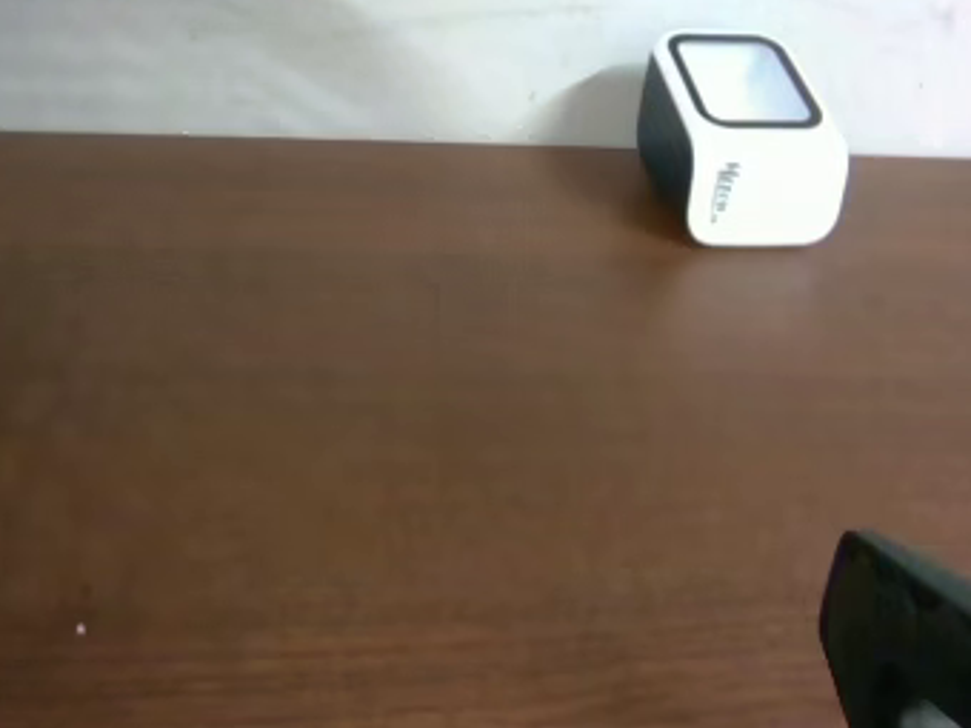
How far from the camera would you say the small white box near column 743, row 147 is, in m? Somewhere near 0.497 m.
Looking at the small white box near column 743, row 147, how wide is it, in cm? Looks like 11.8 cm.
